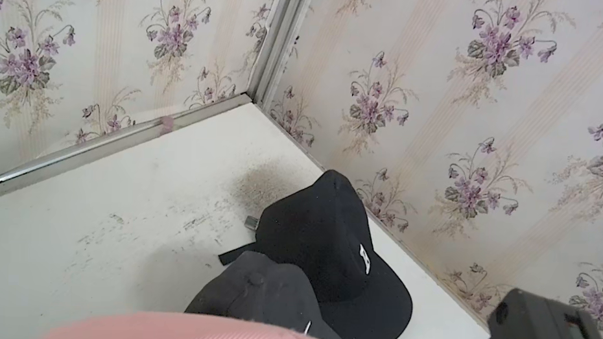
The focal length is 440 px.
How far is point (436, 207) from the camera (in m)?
0.75
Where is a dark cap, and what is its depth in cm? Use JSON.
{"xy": [314, 227], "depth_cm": 54.3}
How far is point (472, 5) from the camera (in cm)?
60.4
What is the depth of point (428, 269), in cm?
80.5
